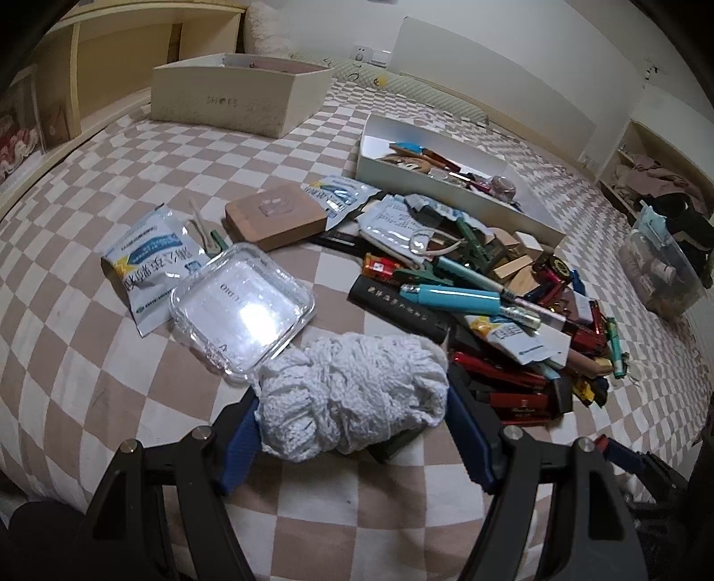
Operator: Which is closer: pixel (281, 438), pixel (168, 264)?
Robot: Pixel (281, 438).
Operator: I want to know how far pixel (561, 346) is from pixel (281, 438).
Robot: 9.2 inches.
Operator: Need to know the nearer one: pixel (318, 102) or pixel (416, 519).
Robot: Pixel (416, 519).
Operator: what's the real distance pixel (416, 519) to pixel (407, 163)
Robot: 15.0 inches.
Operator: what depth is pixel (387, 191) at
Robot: 11.5 inches.
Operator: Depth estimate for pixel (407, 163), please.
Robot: 13.1 inches.
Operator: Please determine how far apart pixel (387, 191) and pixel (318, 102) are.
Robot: 15.1 inches.
